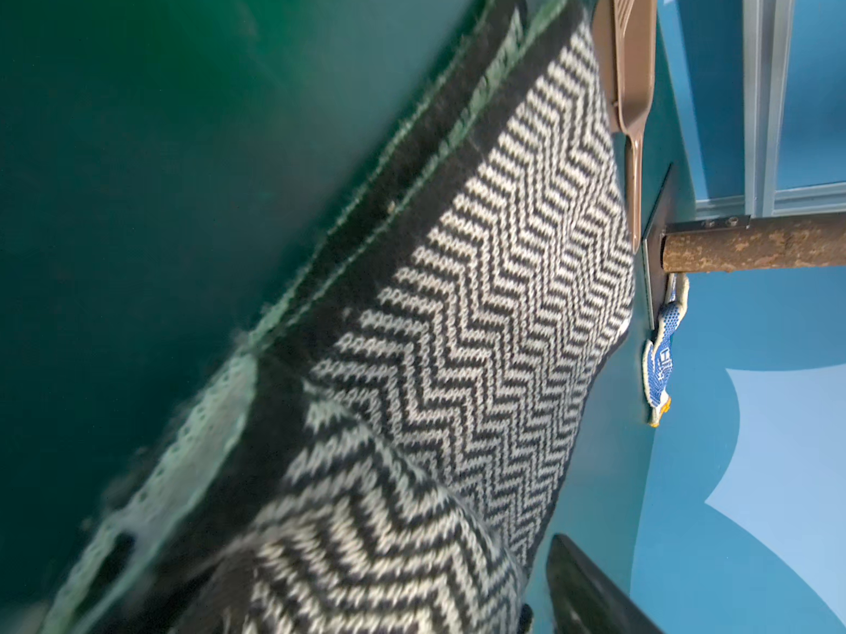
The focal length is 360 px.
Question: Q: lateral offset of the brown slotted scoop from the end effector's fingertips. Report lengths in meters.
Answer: 0.150 to the right

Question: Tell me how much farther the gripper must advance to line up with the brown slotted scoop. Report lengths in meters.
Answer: 0.238

